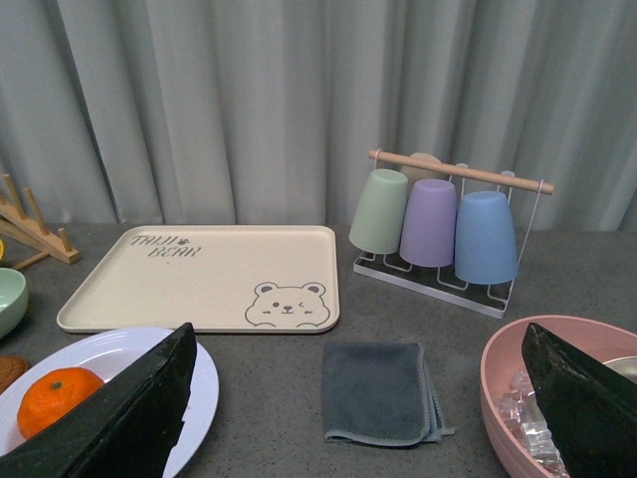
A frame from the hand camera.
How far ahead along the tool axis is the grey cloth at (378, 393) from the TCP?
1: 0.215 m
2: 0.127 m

1

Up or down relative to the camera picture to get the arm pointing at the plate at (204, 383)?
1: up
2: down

2

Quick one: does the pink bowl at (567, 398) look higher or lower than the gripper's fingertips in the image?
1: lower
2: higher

1

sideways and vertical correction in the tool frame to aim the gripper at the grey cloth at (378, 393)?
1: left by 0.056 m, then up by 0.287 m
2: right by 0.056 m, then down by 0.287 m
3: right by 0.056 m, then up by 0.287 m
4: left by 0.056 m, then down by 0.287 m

2

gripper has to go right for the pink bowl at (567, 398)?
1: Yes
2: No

1

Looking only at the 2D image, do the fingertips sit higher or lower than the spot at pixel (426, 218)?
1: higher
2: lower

2

